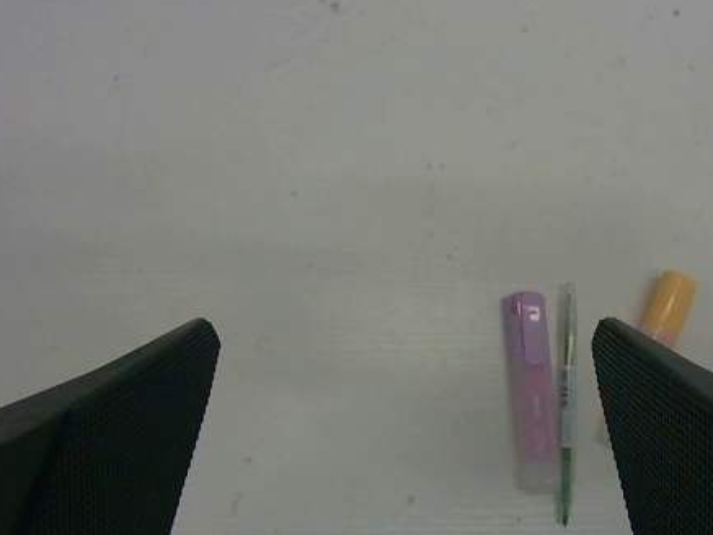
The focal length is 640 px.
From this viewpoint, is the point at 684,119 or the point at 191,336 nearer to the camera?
the point at 191,336

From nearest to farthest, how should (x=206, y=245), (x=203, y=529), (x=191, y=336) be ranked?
1. (x=191, y=336)
2. (x=203, y=529)
3. (x=206, y=245)

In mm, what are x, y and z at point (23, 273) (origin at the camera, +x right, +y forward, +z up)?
(-176, 360, -3)

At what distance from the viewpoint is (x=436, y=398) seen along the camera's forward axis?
1.211 feet

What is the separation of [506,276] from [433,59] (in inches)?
6.04

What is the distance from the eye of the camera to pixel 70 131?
1.248ft

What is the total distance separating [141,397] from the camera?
0.12 meters

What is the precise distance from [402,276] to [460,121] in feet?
0.37

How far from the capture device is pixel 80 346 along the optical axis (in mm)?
355

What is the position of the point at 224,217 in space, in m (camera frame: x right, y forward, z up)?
(-0.075, 0.379, 0.029)

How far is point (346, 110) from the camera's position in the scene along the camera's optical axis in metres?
0.40

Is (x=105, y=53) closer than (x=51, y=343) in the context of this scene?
No

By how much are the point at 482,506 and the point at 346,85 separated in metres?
0.27

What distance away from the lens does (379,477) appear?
35.6cm

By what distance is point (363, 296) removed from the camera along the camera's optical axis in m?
0.38

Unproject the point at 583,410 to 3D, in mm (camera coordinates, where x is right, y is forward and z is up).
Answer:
(139, 378, -88)

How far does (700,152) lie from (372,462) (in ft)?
1.03

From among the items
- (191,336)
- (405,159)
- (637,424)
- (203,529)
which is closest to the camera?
(637,424)

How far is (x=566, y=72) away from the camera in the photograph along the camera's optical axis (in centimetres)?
43.1

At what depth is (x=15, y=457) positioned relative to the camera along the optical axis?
8.5 centimetres

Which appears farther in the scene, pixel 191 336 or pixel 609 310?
pixel 609 310

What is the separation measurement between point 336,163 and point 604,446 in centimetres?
23.8

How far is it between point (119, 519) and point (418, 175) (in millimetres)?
315
